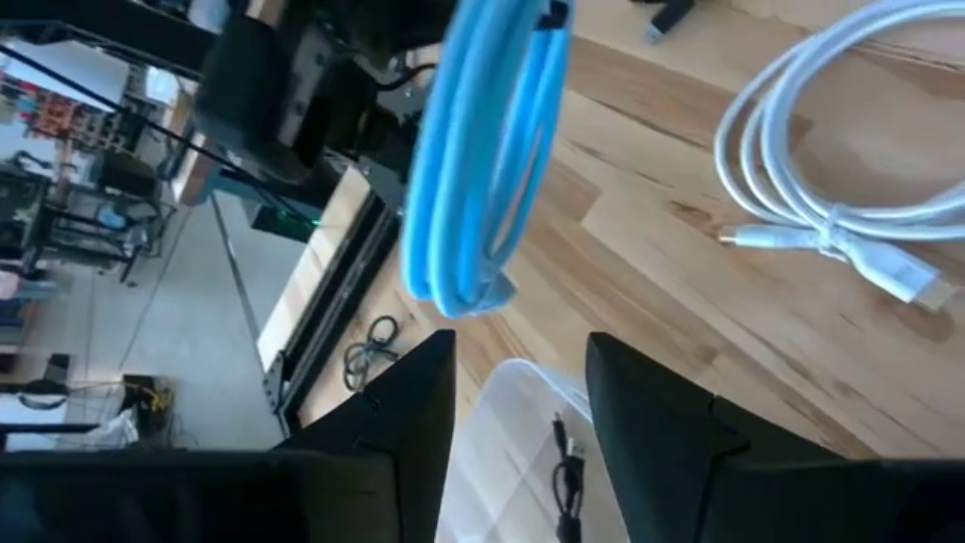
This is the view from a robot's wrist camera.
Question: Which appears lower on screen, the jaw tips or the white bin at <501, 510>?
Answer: the white bin at <501, 510>

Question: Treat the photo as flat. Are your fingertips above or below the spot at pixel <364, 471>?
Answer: above

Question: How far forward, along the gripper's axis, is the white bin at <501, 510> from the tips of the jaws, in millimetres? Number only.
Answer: 200

